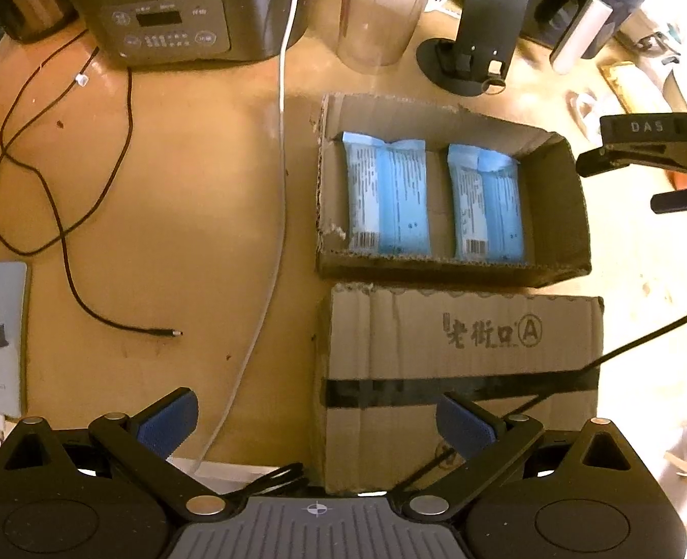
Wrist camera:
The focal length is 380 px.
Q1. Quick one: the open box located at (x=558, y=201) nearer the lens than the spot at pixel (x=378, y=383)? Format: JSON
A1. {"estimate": false}

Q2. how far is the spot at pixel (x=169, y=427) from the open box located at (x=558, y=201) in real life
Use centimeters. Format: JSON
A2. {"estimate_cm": 34.9}

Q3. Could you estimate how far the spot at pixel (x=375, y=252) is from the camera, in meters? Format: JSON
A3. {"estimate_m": 0.295}

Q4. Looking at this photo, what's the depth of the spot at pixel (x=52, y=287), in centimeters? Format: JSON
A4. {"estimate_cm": 27.9}

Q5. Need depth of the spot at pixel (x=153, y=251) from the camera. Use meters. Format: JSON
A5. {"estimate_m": 0.299}

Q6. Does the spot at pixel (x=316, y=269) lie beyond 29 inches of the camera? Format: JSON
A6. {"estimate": false}

